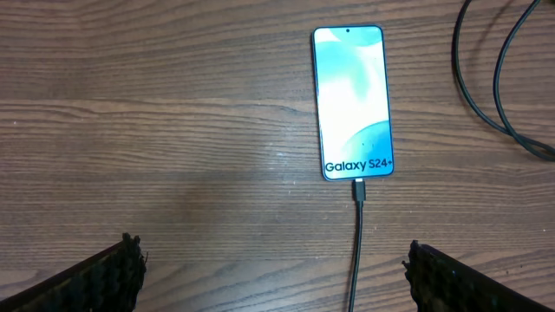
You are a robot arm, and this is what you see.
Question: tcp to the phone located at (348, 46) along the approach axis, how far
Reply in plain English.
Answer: The along-axis distance from the fingertips to the phone located at (348, 46) works out to 240 millimeters.

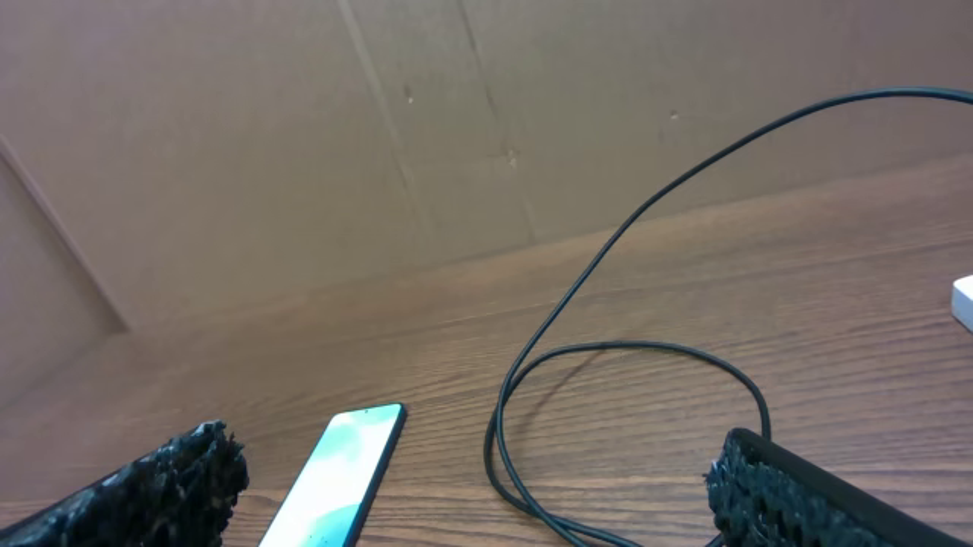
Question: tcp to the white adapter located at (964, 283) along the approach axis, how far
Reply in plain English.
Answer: The along-axis distance from the fingertips to the white adapter located at (964, 283) works out to 207 millimeters.

